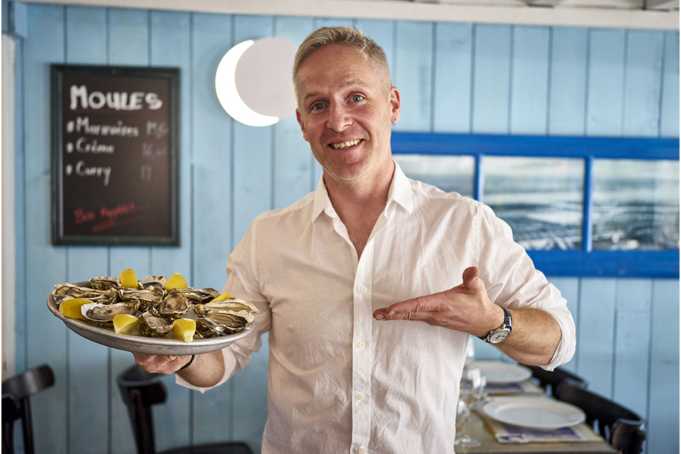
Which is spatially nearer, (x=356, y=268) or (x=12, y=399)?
(x=356, y=268)

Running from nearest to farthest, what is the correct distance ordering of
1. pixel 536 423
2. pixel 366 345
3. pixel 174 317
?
pixel 174 317, pixel 366 345, pixel 536 423

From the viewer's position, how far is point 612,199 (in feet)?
8.55

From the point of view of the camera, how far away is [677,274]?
2613 millimetres

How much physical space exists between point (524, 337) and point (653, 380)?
7.06ft

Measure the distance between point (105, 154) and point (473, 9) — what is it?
1.91 meters

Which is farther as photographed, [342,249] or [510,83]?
[510,83]

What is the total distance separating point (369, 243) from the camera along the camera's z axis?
115 cm

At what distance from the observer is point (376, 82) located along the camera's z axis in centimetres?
115

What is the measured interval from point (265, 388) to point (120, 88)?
162cm

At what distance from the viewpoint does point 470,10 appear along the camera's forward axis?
2447 millimetres

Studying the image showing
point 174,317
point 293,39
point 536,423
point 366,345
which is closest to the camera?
point 174,317

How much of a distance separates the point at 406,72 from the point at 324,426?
6.13 ft

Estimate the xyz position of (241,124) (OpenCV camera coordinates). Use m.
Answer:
(-0.48, -0.50, 2.46)

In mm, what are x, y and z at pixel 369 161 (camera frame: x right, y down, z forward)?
(65, -146, 1125)

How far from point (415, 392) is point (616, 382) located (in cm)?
207

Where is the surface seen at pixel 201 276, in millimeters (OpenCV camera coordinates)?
(-685, 244, 2477)

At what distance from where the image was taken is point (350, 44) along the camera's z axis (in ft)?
3.70

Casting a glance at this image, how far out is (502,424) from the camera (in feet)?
5.79

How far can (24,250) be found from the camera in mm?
2414

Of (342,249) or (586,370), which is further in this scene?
(586,370)

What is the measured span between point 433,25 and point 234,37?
0.97 metres

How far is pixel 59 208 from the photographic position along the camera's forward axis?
239 cm
